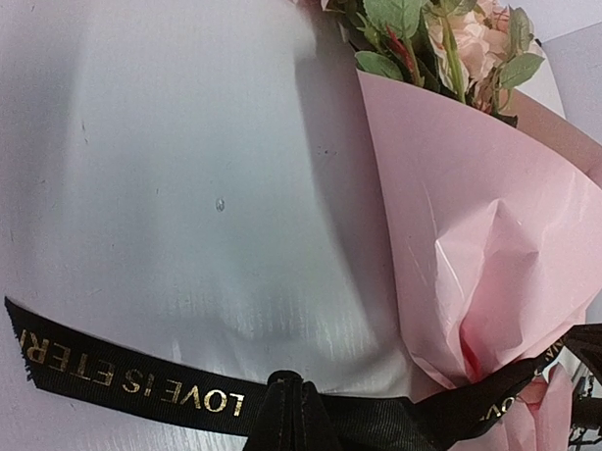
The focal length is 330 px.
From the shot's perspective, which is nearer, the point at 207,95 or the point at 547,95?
the point at 207,95

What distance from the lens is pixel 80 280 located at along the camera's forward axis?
9.8cm

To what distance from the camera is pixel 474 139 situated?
0.379ft

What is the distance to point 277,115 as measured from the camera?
14.9cm

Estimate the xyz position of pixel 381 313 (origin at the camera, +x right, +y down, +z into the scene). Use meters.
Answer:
(0.044, 0.047, 0.172)

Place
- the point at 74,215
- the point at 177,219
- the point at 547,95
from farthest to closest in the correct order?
1. the point at 547,95
2. the point at 177,219
3. the point at 74,215

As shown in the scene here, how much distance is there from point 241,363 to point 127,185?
0.272ft

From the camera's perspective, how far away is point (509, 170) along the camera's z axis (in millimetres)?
110

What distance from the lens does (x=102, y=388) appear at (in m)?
0.097

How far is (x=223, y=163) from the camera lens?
132mm

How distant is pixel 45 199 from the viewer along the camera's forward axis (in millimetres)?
93

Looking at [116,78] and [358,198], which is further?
[358,198]

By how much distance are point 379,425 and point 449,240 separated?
0.277ft

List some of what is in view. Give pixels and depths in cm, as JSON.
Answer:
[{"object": "paper", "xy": [480, 259], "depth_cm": 12.5}, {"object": "ribbon", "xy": [137, 381], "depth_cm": 10.4}, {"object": "flowers", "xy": [451, 33], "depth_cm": 16.5}]

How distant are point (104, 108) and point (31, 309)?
0.258 ft

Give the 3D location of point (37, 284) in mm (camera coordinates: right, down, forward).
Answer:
(-91, 21, 89)

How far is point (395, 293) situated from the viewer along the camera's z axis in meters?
0.179

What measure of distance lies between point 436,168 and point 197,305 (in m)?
0.108
